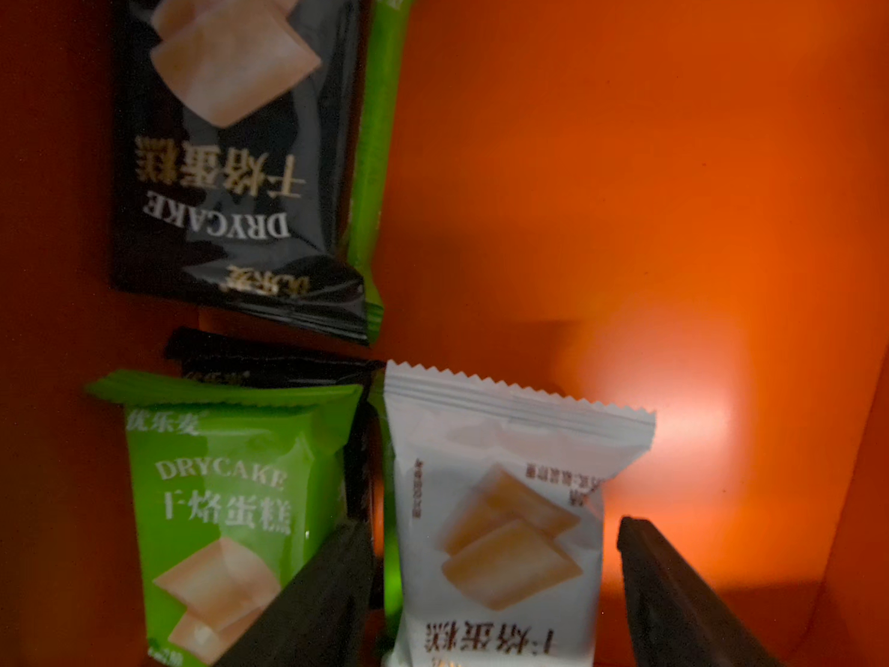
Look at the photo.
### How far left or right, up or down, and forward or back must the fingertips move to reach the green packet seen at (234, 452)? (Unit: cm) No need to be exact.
5cm to the left; 3cm up; 0cm back

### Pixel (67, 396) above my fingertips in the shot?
yes

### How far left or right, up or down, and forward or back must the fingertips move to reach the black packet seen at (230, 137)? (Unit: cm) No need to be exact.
5cm to the left; 8cm up; 2cm forward

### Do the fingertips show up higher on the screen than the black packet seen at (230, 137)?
no

